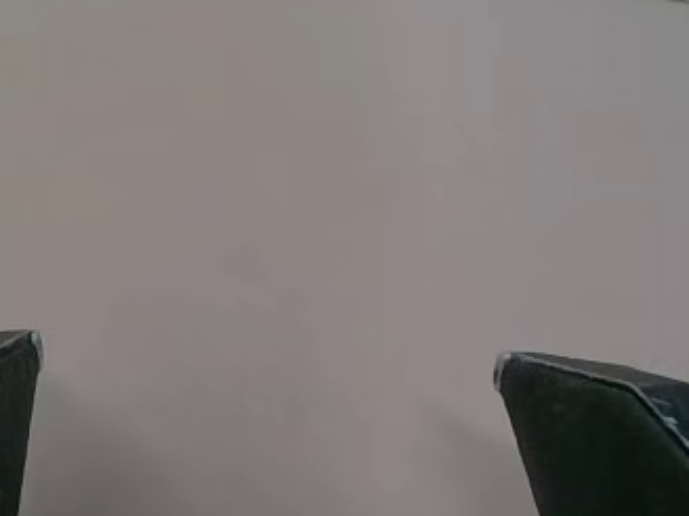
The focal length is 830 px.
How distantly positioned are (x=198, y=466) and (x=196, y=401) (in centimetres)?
1.1

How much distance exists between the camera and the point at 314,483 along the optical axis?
11.7 cm

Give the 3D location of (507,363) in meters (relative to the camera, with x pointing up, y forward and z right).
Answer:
(-0.013, 0.103, 0.019)

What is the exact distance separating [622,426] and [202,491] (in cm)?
5.6

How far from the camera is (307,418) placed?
12.5 cm

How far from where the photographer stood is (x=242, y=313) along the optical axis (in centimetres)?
13.5

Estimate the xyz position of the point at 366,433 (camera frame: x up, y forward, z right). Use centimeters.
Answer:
(-2.6, 12.6, 0.3)

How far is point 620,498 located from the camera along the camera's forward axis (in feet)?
0.26

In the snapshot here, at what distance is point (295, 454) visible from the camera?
0.12 meters

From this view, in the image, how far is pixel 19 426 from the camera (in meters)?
0.08

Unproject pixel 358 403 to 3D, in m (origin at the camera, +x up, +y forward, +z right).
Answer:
(-0.023, 0.129, 0.002)

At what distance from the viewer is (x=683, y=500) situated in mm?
71

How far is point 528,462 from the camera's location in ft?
0.32

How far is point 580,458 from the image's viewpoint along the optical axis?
86mm
